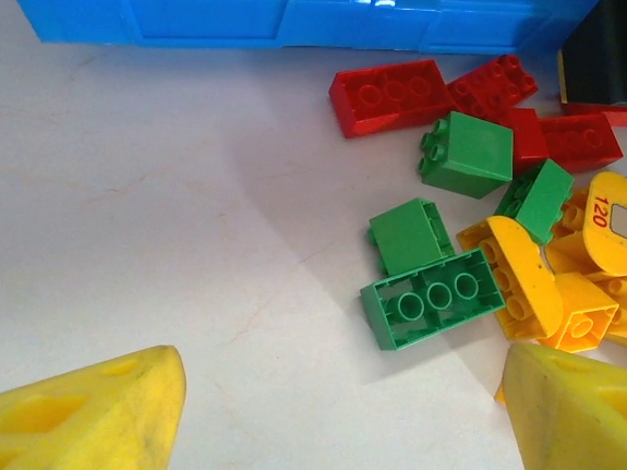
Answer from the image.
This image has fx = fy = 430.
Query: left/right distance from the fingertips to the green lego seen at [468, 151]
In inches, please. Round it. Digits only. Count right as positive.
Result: 3
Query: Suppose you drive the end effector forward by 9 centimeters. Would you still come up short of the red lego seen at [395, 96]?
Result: yes
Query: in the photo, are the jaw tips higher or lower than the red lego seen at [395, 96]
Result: lower
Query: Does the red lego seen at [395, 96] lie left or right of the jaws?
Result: right
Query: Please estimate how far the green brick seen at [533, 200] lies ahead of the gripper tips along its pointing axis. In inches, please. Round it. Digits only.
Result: 5
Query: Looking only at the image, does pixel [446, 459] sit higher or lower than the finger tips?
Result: lower
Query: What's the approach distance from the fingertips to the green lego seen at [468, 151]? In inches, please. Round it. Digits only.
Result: 6
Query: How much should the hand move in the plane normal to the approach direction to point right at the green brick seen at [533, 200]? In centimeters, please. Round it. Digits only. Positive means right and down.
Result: 10, 2
